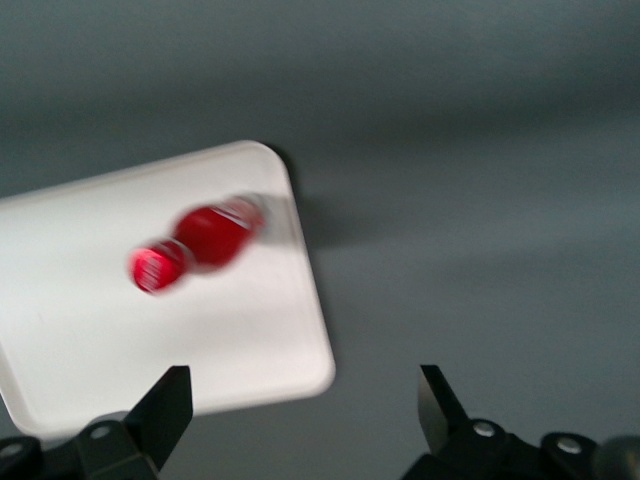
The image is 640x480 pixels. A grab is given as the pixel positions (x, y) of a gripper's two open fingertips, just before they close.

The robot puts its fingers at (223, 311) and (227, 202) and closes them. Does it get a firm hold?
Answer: No

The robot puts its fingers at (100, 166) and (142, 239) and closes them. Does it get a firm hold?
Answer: No

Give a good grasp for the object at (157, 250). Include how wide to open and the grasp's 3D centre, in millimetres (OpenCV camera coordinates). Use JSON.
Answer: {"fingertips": [[154, 222], [197, 291]], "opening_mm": 50, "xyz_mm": [-92, 10, 238]}

